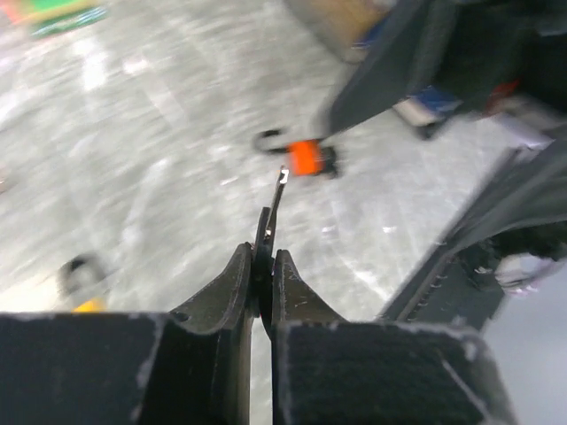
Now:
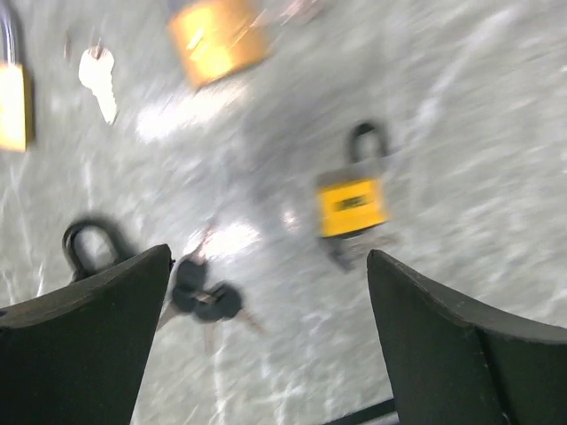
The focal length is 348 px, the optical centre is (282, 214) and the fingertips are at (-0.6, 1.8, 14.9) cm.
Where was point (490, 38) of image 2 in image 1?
[162, 176]
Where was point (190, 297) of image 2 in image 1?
out of view
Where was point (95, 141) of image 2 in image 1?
out of view
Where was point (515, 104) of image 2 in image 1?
[199, 213]
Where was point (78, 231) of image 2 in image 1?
out of view
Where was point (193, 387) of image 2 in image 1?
out of view
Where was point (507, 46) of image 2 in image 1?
[176, 178]
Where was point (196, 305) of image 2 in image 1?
out of view
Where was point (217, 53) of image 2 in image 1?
out of view
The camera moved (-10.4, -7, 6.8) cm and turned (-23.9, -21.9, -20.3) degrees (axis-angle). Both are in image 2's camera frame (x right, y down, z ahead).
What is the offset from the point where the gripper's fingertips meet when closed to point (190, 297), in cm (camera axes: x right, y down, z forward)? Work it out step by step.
Same point in image 1: out of view, so can't triangulate
Depth by eye ≈ 28.5 cm
Right of the camera = (x - centre x) × depth / focal length = (190 - 282) × 28.5 / 348 = -7.5 cm
Down from the camera = (y - centre y) × depth / focal length = (297 - 214) × 28.5 / 348 = 6.8 cm
Offset = (right, down, depth) - fingertips = (-7.5, 6.8, 28.5) - (-0.6, 1.8, 14.9) = (-6.9, 5.0, 13.6) cm
Between the fingers? no
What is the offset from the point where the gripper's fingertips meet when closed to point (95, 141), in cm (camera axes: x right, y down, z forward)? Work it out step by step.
Same point in image 1: out of view, so can't triangulate
Depth by eye ≈ 25.3 cm
Right of the camera ≈ -13.8 cm
Down from the camera ≈ -5.4 cm
Offset = (right, down, depth) - fingertips = (-13.8, -5.4, 25.3) - (-0.6, 1.8, 14.9) = (-13.2, -7.2, 10.4) cm
Between the fingers? no
